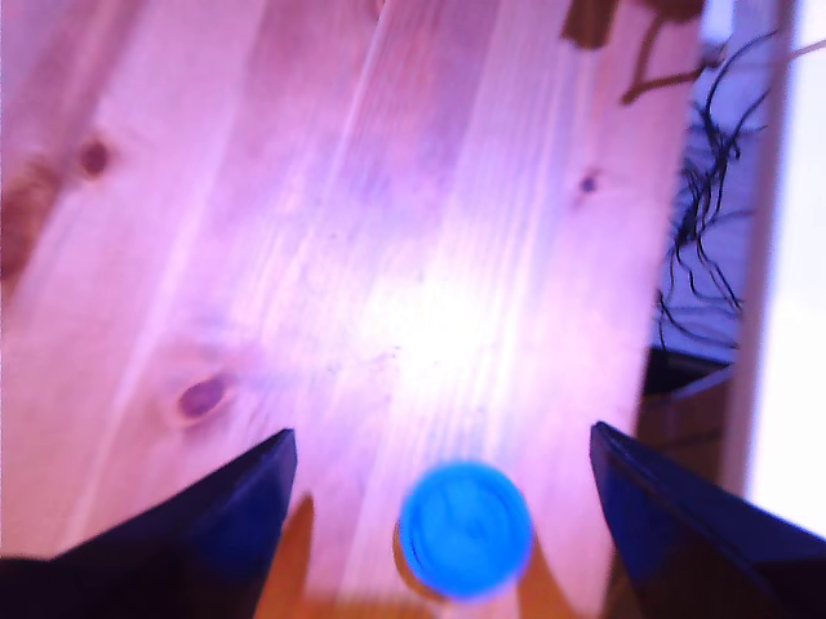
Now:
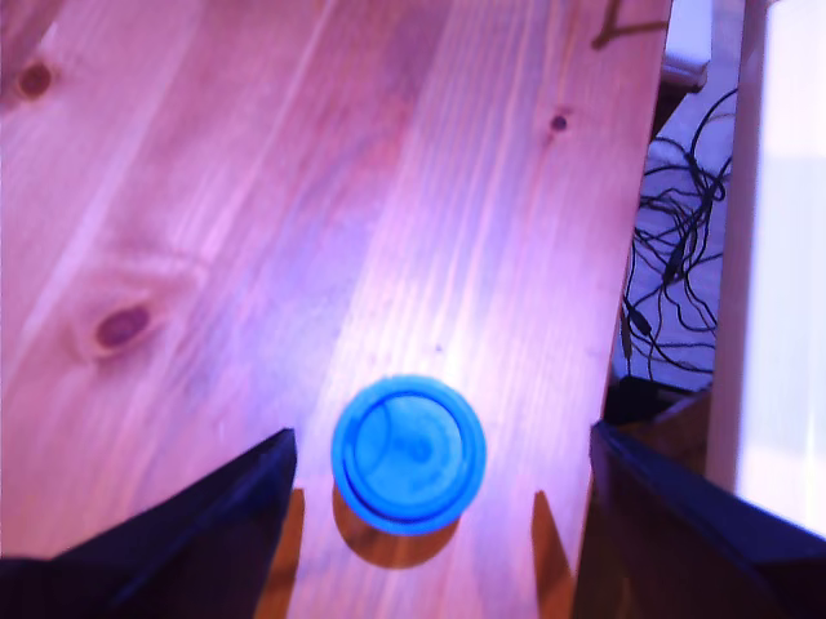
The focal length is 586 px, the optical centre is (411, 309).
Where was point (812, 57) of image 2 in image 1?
out of view
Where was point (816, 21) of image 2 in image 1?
out of view
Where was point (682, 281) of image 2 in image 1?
[694, 243]
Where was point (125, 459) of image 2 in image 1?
hidden
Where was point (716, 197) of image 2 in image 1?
[731, 156]
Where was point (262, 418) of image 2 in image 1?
[327, 476]
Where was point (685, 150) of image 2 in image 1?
[701, 107]
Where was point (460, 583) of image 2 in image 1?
out of view
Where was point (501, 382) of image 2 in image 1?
[537, 439]
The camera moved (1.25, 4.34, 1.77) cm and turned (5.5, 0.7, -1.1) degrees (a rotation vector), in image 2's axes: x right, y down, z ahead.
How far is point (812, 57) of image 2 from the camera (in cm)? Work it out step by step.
Same point in image 1: out of view, so can't triangulate
Depth by eye: about 22.1 cm
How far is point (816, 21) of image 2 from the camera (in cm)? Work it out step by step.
Same point in image 1: out of view, so can't triangulate
Depth by eye: about 22.6 cm
